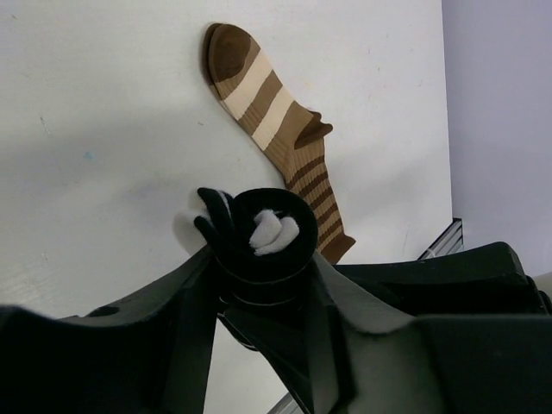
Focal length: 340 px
(1) Find the distance between the point at [37, 225] and the camera.
Options: 441 mm | 237 mm
Solution: 237 mm
(2) What's the range from the camera to the point at [253, 64]?
Options: 626 mm | 189 mm | 344 mm
Solution: 344 mm
(3) Guess how far the point at [167, 389] is from the lens.
Options: 32 mm | 109 mm | 48 mm | 72 mm
Solution: 72 mm
